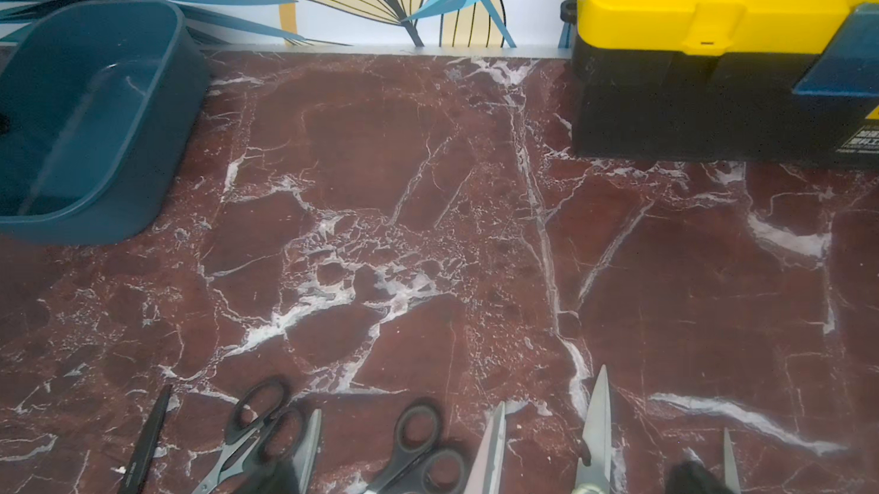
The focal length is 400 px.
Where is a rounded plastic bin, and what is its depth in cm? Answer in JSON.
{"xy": [99, 89], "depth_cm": 45.7}
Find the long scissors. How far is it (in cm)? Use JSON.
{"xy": [406, 478], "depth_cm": 27.6}
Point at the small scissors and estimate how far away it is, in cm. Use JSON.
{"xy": [233, 464], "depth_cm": 29.0}
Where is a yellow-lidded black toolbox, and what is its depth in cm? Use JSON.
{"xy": [805, 32], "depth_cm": 23.5}
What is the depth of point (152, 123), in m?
0.37
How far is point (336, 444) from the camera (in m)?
0.29
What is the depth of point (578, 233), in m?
0.35
